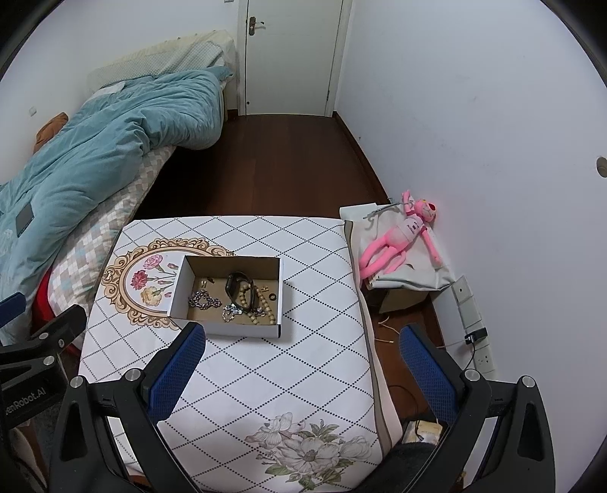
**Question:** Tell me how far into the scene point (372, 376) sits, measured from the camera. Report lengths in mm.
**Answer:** 358 mm

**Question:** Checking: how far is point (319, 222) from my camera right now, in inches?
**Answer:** 21.1 in

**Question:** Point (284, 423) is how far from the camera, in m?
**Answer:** 0.293 m

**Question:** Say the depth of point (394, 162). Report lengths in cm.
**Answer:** 107.1 cm

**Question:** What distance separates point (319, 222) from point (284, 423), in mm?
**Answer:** 418 mm

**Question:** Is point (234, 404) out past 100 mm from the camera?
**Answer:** Yes

